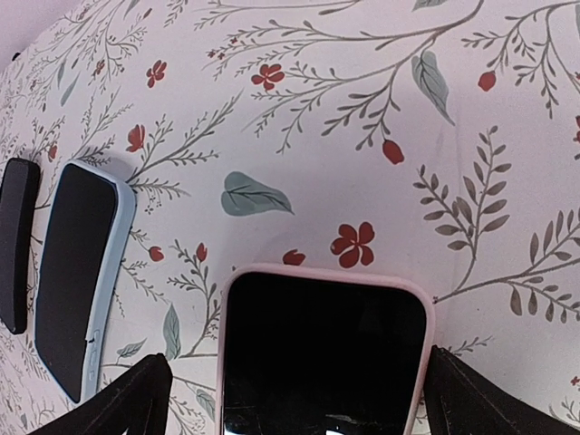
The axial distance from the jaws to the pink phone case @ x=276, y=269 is 33 millimeters.
